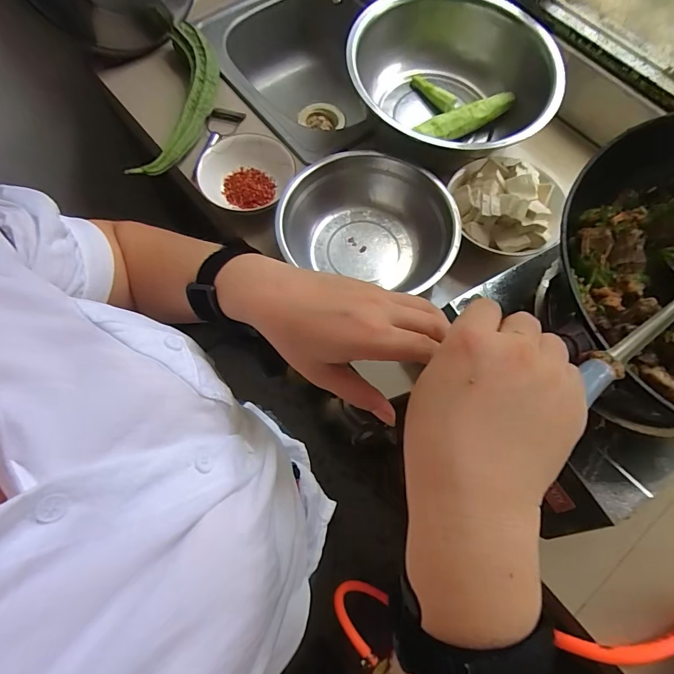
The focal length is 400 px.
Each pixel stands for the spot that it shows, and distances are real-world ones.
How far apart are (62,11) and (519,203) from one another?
77.0cm

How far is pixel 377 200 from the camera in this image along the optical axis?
0.638 m

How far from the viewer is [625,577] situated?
2.032 feet

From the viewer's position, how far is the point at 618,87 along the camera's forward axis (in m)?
0.645

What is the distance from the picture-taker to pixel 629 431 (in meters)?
0.431

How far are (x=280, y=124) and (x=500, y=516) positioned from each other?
0.738 metres

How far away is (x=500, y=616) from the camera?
0.148 meters

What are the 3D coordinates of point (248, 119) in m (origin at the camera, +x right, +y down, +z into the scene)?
(-0.159, -0.386, 0.717)

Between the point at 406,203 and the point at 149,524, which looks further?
the point at 406,203

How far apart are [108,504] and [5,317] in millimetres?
104

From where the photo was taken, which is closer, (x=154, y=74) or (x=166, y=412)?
(x=166, y=412)

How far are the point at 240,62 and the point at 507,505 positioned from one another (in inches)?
39.73

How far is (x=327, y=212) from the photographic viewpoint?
24.97 inches

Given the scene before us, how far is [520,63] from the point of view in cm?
67.2

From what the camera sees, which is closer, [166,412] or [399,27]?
[166,412]

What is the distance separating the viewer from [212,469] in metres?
0.213

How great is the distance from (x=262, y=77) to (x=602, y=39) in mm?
649

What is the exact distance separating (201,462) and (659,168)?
0.516m

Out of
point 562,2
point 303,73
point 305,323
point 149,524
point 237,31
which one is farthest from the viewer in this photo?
point 303,73

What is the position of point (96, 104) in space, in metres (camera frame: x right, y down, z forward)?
(-0.470, -0.451, 0.781)

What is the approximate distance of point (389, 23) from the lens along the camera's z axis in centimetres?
67.6

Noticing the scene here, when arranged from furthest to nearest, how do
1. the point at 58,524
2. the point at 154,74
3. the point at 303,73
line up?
1. the point at 303,73
2. the point at 154,74
3. the point at 58,524

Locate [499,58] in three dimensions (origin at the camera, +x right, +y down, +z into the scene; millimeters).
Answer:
(269, -461, 683)
